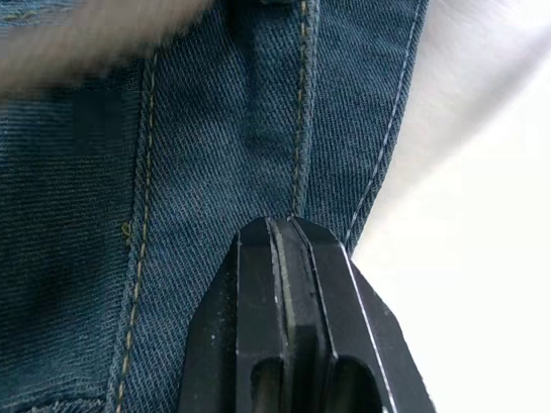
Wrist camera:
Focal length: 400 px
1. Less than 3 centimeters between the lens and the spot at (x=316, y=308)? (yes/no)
no
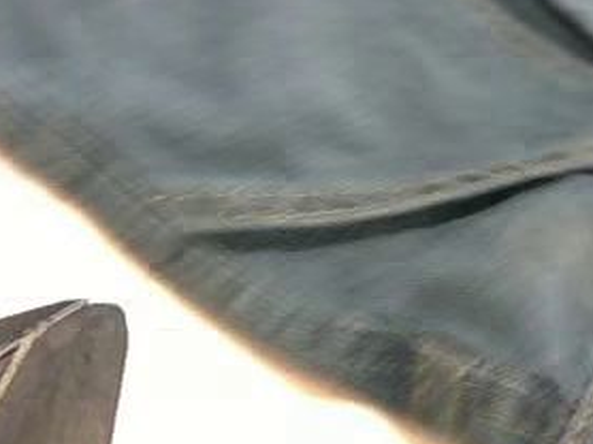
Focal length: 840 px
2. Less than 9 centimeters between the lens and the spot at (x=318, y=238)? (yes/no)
no
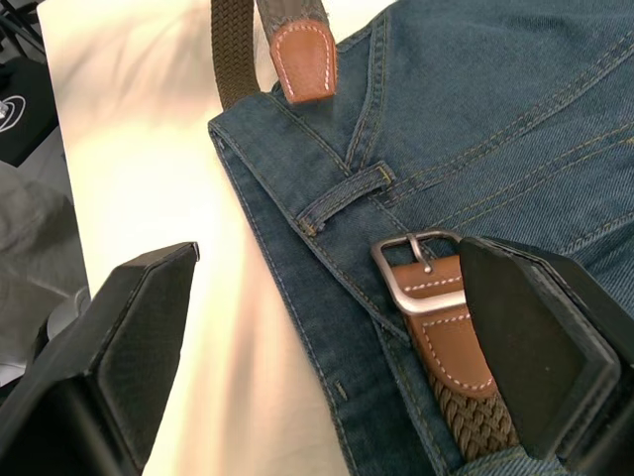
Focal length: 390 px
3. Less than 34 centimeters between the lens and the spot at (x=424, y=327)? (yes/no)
yes
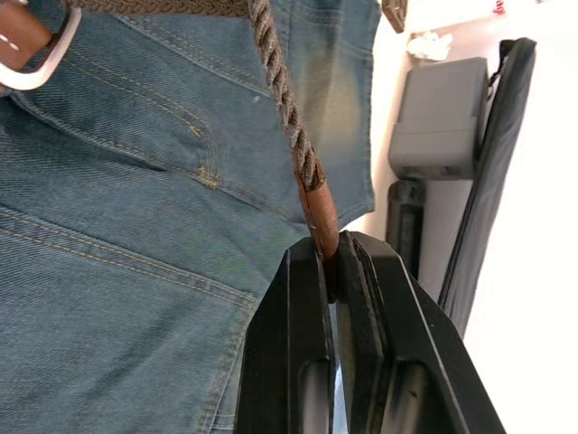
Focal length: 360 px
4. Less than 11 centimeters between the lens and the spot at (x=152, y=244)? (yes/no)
no
